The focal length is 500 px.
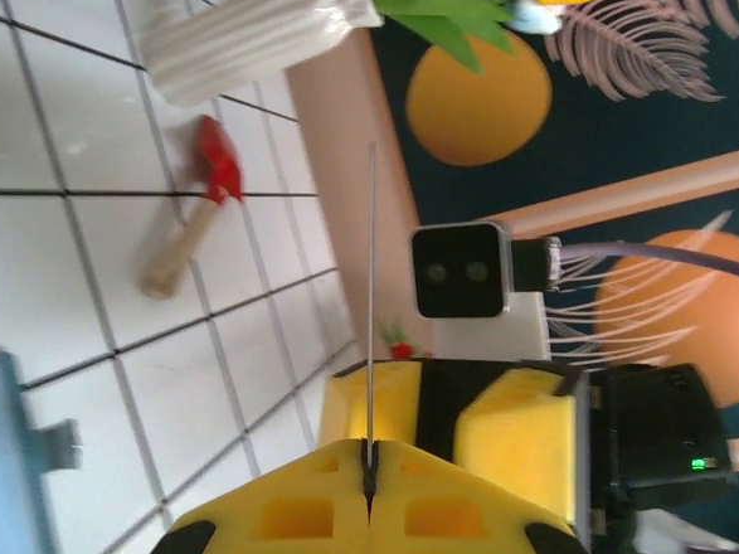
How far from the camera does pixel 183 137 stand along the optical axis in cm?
41.3

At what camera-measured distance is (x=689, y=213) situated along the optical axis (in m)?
0.597

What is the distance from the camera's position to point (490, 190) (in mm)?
667

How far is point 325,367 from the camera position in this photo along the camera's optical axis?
0.571m

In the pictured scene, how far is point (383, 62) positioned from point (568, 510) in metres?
0.655

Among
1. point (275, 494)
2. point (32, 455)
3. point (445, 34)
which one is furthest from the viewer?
point (445, 34)

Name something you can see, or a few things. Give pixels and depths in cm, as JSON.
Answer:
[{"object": "small red-capped toy", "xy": [214, 169], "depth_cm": 40.4}]

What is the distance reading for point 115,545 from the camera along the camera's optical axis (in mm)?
268

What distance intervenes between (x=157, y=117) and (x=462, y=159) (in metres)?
0.407

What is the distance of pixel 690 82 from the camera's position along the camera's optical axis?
0.586 metres

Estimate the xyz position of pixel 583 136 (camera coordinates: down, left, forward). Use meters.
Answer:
(-0.176, -0.268, 0.627)

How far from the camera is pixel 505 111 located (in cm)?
64.8

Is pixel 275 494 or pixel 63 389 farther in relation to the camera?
pixel 63 389

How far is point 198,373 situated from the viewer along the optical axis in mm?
366

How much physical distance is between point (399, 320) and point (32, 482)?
530 mm

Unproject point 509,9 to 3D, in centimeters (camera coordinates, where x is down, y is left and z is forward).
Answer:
(-18.8, -9.8, 35.2)

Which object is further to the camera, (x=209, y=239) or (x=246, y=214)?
(x=246, y=214)

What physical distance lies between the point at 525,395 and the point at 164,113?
368mm
